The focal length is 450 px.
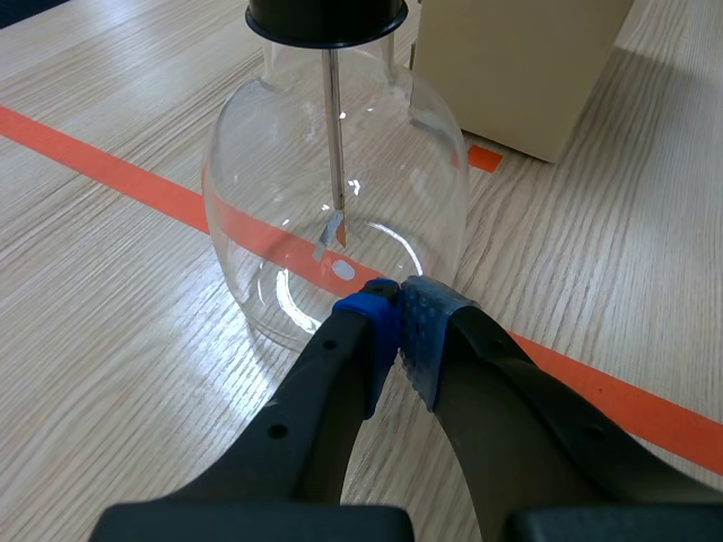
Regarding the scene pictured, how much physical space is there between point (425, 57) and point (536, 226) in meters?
0.115

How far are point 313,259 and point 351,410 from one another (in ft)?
0.187

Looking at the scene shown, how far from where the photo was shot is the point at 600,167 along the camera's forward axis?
0.256 metres

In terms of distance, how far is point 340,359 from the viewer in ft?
0.288

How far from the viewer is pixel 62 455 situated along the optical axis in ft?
0.510

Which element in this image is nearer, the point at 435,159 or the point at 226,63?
the point at 435,159

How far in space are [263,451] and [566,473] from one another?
45 millimetres

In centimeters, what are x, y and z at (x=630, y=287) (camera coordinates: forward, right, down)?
(20.4, 12.3, 0.4)

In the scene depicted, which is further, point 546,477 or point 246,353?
point 246,353

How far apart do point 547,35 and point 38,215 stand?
0.270m

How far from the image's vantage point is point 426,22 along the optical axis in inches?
9.34

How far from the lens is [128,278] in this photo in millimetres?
203

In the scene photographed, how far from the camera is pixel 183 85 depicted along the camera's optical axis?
0.997 ft

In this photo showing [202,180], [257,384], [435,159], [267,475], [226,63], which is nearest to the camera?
[267,475]

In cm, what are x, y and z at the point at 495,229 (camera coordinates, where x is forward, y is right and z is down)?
(22.5, 6.6, -2.5)

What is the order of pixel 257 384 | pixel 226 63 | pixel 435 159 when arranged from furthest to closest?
pixel 226 63 → pixel 257 384 → pixel 435 159

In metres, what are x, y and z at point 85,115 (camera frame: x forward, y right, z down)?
(0.281, -0.179, -0.105)

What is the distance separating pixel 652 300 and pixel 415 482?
13.7 cm

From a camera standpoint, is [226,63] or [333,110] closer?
[333,110]

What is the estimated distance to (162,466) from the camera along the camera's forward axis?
0.154 meters

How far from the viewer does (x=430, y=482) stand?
0.152 m

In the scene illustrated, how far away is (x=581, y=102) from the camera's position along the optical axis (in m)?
0.224

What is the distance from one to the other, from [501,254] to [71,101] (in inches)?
11.45
